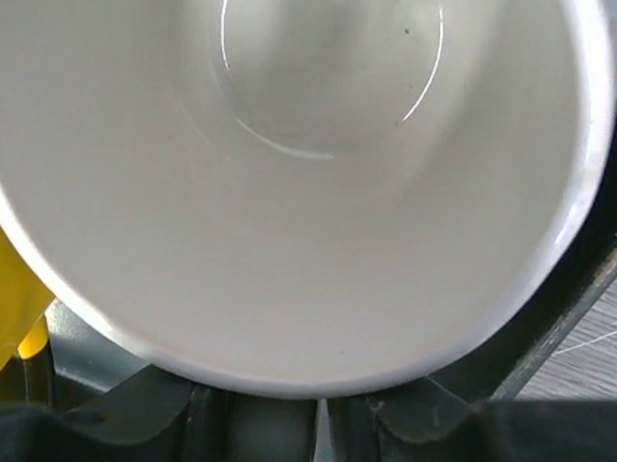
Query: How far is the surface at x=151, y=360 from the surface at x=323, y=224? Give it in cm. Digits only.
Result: 4.4
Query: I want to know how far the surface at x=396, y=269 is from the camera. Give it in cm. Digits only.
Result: 9.8
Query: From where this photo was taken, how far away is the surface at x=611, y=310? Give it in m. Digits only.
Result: 0.171
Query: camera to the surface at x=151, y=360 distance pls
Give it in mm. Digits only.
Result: 90
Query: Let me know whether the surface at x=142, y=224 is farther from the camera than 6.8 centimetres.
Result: yes
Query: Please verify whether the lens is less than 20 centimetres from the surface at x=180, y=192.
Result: yes
